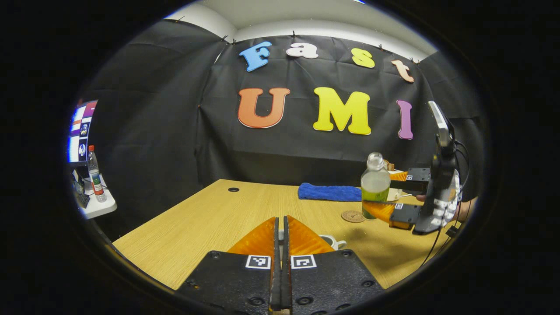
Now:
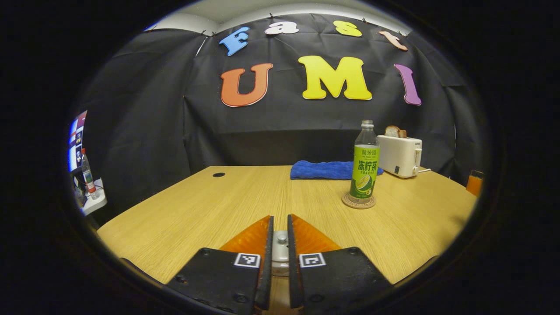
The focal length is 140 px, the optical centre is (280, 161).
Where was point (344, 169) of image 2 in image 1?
[341, 193]
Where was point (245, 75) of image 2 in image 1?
[262, 97]
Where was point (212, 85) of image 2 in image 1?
[229, 100]
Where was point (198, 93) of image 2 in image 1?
[214, 106]
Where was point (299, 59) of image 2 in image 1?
[315, 90]
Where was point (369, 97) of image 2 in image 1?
[368, 132]
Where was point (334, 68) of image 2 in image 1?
[344, 102]
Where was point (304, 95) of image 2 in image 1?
[315, 126]
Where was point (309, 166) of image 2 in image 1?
[313, 189]
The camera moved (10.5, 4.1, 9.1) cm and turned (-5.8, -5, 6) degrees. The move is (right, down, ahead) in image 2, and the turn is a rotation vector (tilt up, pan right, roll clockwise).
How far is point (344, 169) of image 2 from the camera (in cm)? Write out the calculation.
In image 1: (341, 193)
Lens distortion: too large to triangulate
Depth: about 47.2 cm
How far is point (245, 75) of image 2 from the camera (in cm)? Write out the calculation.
In image 1: (262, 97)
Lens distortion: too large to triangulate
Depth: about 60.6 cm
